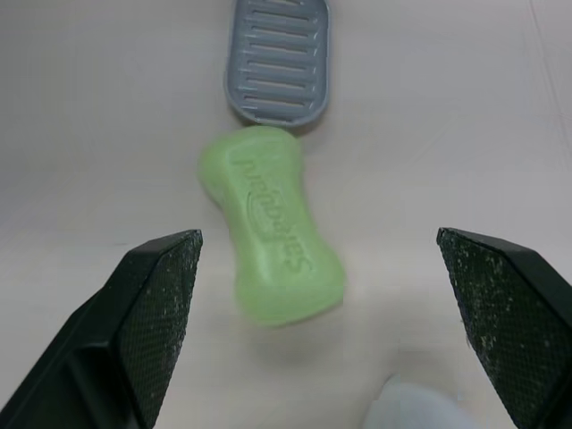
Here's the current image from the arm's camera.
Distance from camera: which is greater, the spot at [358, 401] or the spot at [113, 293]?
The spot at [358, 401].

Which lies at the greater depth: the spot at [352, 344] or the spot at [150, 275]?
The spot at [352, 344].

Taking 100 mm as the threshold, is the spot at [177, 305] beyond it from the camera?
Nope.

How far away does the spot at [307, 182] sit from the point where this was shot in mm?
176 mm.

what depth is the spot at [342, 21] at
Give it in mm.
215 mm.

How far are the spot at [113, 293] and the spot at [150, 275] from each other in mm?
7 mm.

